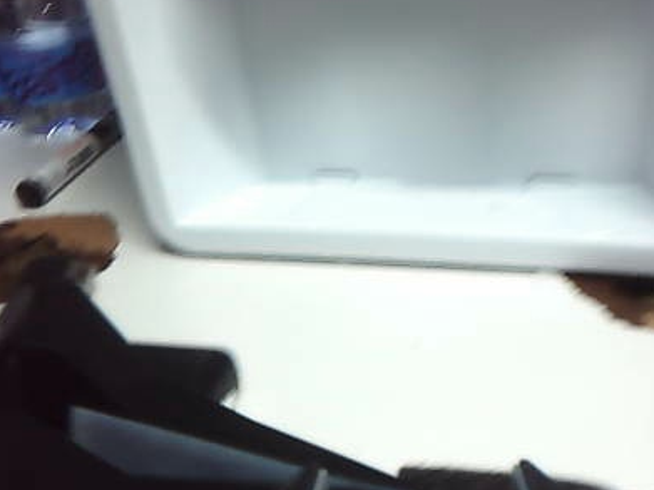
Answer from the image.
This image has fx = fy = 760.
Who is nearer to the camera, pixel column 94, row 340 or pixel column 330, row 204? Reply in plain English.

That's pixel column 94, row 340.

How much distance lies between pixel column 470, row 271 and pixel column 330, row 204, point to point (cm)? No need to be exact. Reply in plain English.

Close to 8 centimetres.

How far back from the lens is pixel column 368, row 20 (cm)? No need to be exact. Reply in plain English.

I'd say 31 centimetres.

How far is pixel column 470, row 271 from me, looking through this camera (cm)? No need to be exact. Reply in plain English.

Roughly 32 centimetres.

